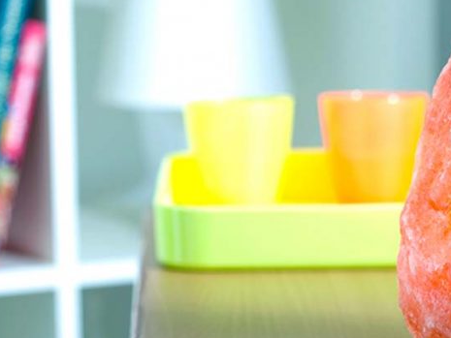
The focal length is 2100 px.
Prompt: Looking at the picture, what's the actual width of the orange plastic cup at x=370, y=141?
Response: Probably around 7.8 centimeters.

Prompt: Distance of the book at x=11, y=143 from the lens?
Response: I'd say 198.5 centimeters.

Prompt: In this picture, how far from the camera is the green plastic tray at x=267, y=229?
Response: 141.5 centimeters or so.

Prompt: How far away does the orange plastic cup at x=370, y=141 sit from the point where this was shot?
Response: About 147.0 centimeters.

